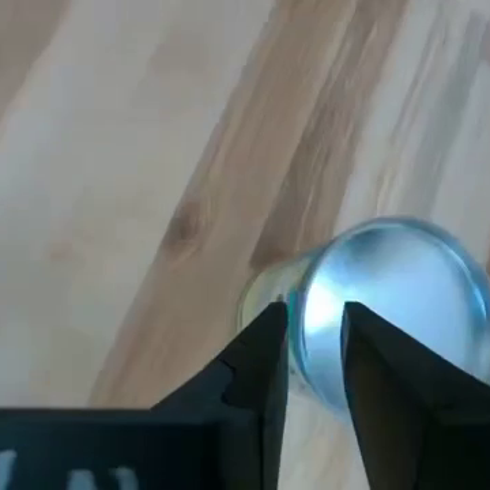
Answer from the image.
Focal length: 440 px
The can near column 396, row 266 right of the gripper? Yes.
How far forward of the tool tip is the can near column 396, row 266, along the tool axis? 2.6 centimeters.
